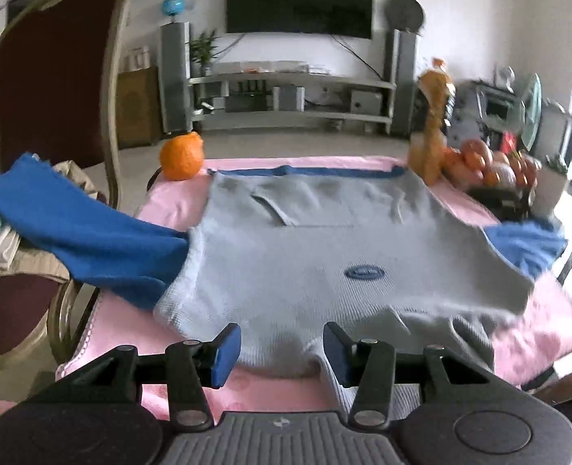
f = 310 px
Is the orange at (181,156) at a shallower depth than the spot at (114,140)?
no
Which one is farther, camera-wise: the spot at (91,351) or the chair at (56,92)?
the chair at (56,92)
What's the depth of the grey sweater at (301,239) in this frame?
about 44.9 centimetres
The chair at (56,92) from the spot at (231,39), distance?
about 214.8 centimetres
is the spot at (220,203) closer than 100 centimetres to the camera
yes
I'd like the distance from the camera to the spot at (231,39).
about 215.2 centimetres
